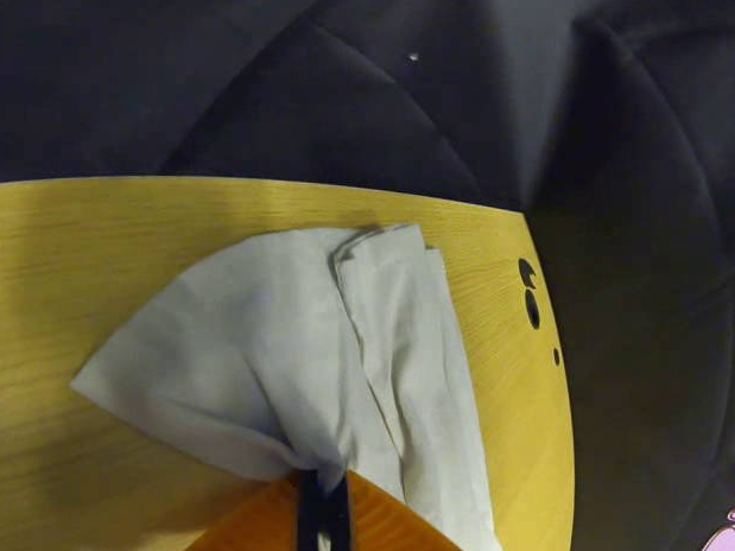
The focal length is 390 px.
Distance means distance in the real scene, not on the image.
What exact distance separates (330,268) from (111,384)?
10.2cm

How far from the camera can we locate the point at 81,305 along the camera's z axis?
0.086 metres

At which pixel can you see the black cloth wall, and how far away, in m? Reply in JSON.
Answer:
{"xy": [304, 54], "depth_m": 0.391}

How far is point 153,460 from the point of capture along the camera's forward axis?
0.278 feet

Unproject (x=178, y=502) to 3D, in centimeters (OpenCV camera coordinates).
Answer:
(-5.5, 7.6, 8.3)

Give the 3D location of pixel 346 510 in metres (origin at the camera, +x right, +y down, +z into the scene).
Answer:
(-0.004, 0.076, 0.090)

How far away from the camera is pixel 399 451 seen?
164 mm

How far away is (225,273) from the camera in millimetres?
122

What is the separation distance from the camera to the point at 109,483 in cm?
7.2

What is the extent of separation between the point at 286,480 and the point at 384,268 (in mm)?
121

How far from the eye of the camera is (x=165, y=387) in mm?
94

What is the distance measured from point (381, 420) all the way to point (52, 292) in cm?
14.2

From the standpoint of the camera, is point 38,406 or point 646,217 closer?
point 38,406

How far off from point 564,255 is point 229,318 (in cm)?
57.0

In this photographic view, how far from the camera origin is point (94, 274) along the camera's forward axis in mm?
91

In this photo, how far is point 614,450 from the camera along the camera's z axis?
1.665 ft

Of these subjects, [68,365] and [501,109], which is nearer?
[68,365]

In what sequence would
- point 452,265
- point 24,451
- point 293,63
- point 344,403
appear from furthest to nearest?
1. point 293,63
2. point 452,265
3. point 344,403
4. point 24,451
